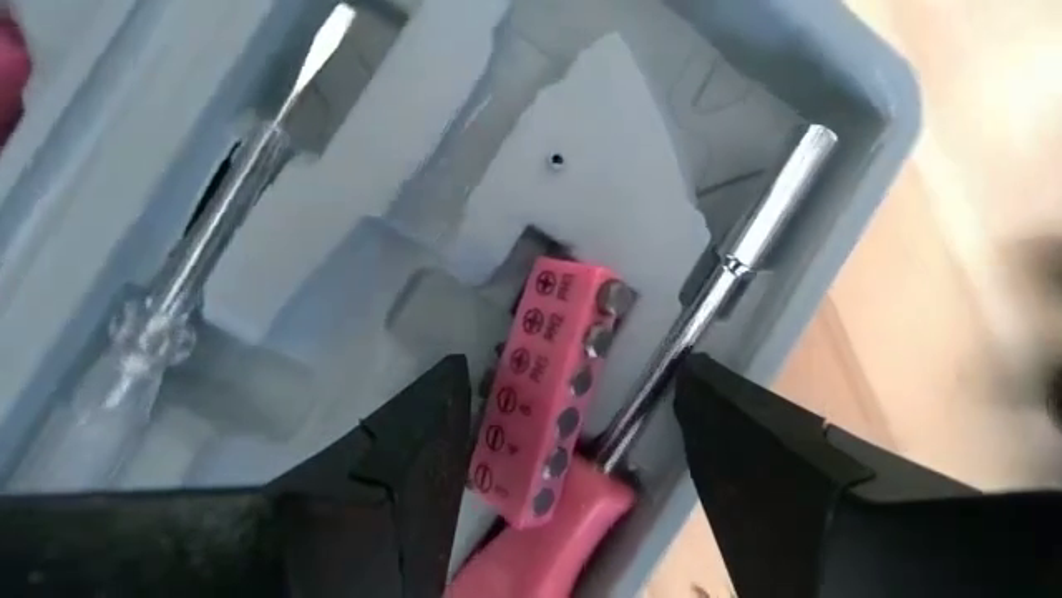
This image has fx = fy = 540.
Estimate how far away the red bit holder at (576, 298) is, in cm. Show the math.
Real size ≈ 5.0 cm
Opposite edges: (498, 509), (589, 266)
Size in the image = √((589 - 498)² + (509 - 266)²) = 259 px
Distance = focal length × real size / size in the image = 540 × 5.0 / 259 = 10.4 cm
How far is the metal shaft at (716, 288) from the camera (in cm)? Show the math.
Real size ≈ 8.3 cm
Opposite edges: (596, 461), (827, 129)
Size in the image = √((827 - 596)² + (461 - 129)²) = 404 px
Distance = focal length × real size / size in the image = 540 × 8.3 / 404 = 11.1 cm
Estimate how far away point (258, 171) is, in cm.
10.2
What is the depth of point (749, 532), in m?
0.08
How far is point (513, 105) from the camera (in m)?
0.11
